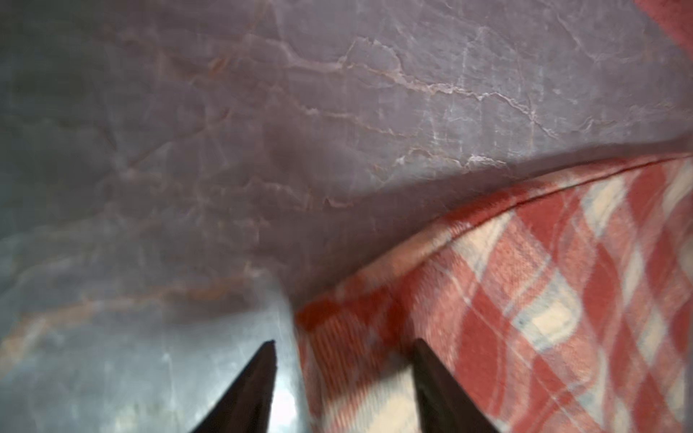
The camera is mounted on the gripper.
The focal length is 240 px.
<question>Distance between the surface at (407, 176) and the surface at (180, 330) please</question>
<answer>Around 0.128 meters.</answer>
<question>Tell me the distance from the viewpoint to the surface at (180, 330).</question>
<answer>Around 0.102 meters.</answer>
<question>Say which is nearer to the lens: the surface at (553, 19) or the surface at (407, 176).</question>
<answer>The surface at (407, 176).</answer>
<question>Tell me the distance from the viewpoint to the surface at (62, 400).</question>
<answer>Around 0.090 meters.</answer>
<question>How far is the surface at (261, 69) from me, looking through this camera?</question>
<answer>Around 0.108 meters.</answer>
<question>Depth reading at the surface at (294, 414)?</question>
<answer>Around 0.121 meters.</answer>
